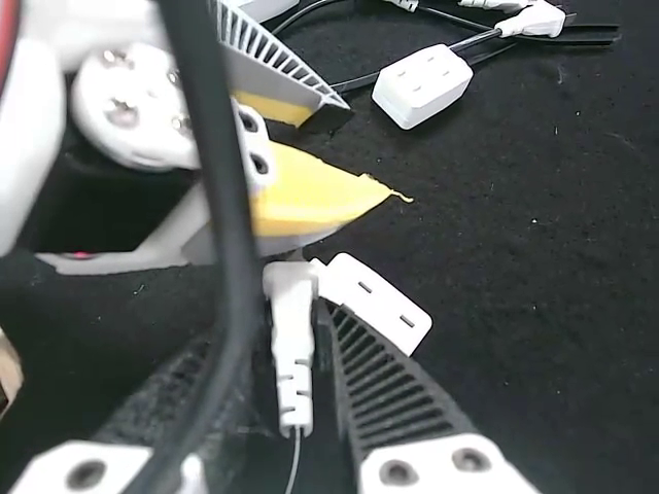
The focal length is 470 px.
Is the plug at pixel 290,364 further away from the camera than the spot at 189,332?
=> no
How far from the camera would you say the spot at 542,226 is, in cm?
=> 23.0 centimeters
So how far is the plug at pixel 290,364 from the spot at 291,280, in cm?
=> 2.1 centimeters
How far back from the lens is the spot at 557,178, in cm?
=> 24.1 centimeters
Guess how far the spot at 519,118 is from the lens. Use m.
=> 0.253 meters
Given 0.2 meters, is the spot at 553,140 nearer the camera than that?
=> no
